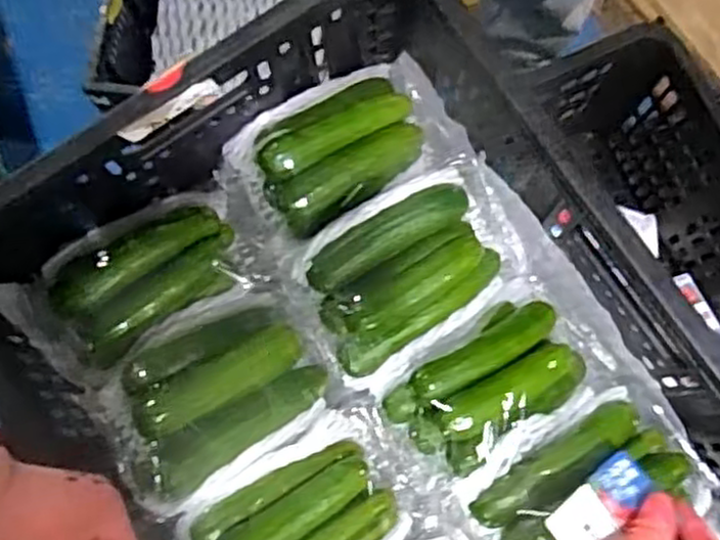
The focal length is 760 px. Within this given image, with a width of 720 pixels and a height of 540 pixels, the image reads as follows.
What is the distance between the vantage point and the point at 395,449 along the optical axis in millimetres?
580

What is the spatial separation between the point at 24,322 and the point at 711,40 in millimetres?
1132

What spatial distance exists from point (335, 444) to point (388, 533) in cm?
7.5

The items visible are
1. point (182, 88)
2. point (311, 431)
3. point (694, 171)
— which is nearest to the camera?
point (182, 88)

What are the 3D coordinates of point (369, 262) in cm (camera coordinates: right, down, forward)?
(0.7, -0.6, 57.4)

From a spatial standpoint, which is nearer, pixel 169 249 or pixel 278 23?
pixel 278 23

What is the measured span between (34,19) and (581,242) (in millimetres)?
1298

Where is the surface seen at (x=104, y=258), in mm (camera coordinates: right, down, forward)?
(-189, -9, 561)

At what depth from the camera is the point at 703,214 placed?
895 mm

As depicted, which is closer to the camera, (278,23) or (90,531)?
(90,531)

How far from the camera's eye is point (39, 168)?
49.1 centimetres

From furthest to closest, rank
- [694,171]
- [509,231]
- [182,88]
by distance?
[694,171]
[509,231]
[182,88]

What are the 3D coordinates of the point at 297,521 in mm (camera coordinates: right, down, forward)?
(-43, 171, 514)

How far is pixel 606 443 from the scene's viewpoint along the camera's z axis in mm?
535

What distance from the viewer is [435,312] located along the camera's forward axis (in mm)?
573

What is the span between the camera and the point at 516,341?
1.823 feet

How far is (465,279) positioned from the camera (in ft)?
1.884

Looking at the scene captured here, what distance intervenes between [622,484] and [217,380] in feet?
0.946

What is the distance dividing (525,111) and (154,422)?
327 millimetres

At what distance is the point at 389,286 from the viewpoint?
0.561 metres

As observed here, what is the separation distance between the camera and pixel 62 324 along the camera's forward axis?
1.940 feet

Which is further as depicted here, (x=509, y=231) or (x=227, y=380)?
(x=509, y=231)

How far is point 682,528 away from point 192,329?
0.369 m
